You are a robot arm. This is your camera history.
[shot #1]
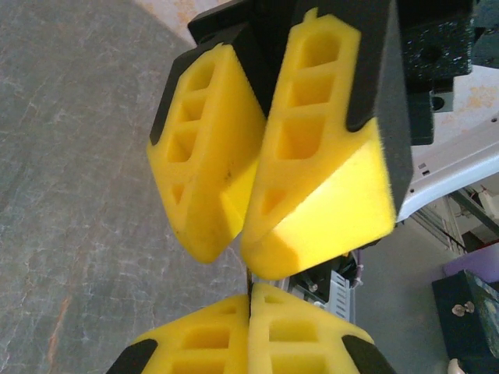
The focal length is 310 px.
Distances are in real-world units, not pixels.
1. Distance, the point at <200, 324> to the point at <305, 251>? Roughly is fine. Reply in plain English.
3 cm or so.
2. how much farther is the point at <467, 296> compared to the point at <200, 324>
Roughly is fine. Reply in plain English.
The gap is 52 cm.
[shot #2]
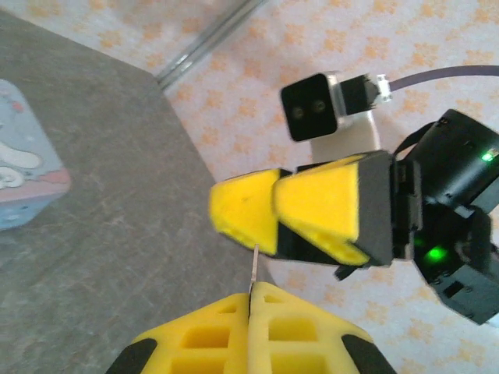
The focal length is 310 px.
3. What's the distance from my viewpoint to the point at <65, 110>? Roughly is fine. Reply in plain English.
I'd say 46 cm.
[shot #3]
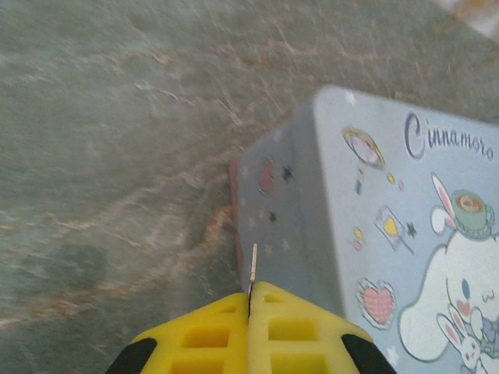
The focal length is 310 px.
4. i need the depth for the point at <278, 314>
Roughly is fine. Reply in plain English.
The camera is 7 cm from the point at <278, 314>.
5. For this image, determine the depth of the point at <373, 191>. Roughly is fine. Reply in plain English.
It's 11 cm away.
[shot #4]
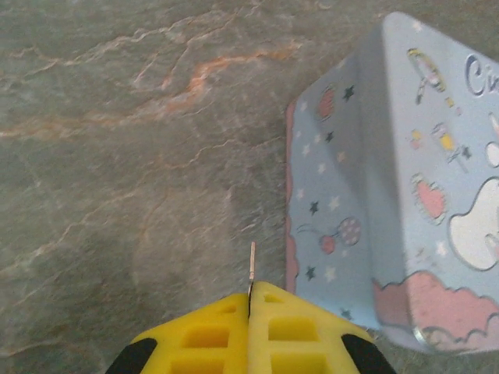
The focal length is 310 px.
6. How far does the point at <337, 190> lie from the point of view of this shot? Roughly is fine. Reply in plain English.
Close to 13 cm.
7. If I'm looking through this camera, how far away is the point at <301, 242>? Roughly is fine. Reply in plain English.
15 cm.
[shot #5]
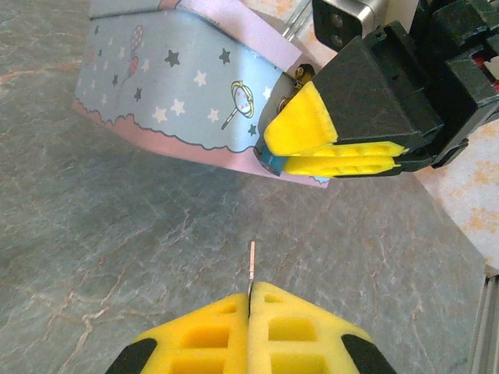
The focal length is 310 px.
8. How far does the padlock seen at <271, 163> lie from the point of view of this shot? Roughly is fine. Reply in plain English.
17 cm from the camera.
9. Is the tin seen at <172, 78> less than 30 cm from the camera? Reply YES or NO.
YES
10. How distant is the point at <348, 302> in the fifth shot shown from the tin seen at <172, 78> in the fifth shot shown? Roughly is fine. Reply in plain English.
Roughly 27 cm.
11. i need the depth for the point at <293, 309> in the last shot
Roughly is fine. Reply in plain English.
It's about 8 cm away.
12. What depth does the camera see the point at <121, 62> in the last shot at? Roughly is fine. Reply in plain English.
That's 15 cm.
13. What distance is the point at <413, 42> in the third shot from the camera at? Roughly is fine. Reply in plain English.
Looks like 31 cm.
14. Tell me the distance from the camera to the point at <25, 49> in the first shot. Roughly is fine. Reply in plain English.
41 cm from the camera.
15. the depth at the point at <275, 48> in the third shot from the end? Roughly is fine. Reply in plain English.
21 cm or so.
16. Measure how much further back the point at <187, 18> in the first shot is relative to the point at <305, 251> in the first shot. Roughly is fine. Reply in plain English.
58 cm more distance.
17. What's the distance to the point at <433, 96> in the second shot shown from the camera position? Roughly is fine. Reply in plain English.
Depth: 62 cm.
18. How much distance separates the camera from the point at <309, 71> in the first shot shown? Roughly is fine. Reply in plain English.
I'd say 7 cm.
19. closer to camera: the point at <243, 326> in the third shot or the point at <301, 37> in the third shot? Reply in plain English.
The closer one is the point at <243, 326> in the third shot.
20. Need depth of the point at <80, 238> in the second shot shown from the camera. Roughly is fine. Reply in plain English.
Close to 36 cm.
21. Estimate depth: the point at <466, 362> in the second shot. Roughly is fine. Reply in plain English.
Looks like 63 cm.
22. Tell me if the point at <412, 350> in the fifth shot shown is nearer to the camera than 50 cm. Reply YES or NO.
YES
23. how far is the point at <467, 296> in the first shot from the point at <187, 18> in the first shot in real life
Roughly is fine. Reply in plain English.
Roughly 80 cm in a straight line.
